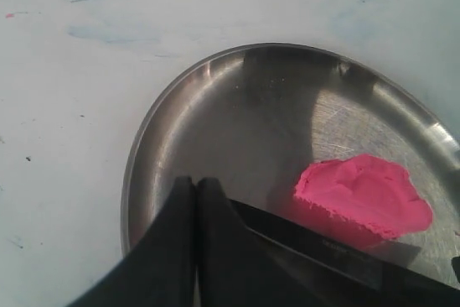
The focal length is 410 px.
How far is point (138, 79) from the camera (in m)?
0.285
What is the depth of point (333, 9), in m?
0.388
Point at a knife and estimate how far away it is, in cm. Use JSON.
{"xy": [395, 282], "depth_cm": 22.4}
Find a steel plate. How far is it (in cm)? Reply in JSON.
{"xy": [257, 111], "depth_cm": 28.9}
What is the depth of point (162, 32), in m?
0.317
